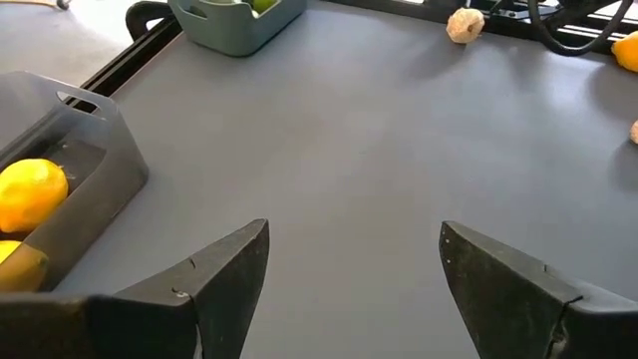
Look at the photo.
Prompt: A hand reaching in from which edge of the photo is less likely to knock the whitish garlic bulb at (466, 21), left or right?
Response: Left

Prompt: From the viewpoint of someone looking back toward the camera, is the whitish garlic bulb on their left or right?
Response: Left

